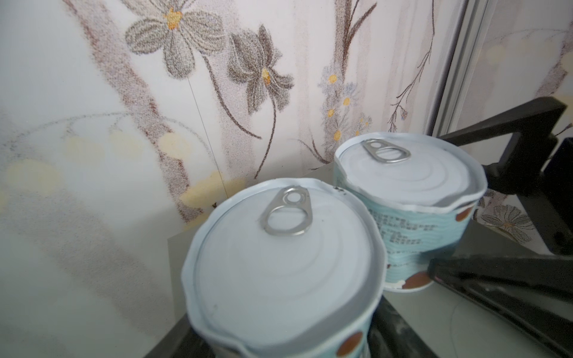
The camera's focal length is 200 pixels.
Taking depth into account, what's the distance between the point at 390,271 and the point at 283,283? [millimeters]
Best guess: 73 millimeters.
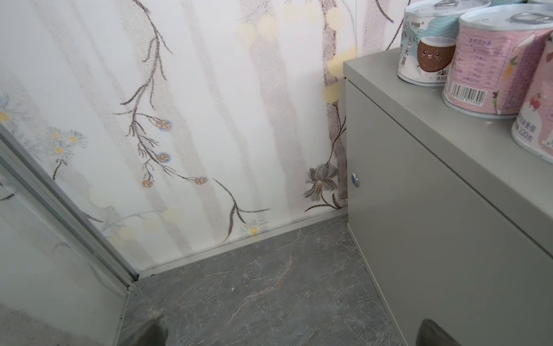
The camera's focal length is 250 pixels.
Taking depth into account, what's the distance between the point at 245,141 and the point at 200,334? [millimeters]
Best guess: 354 millimeters.
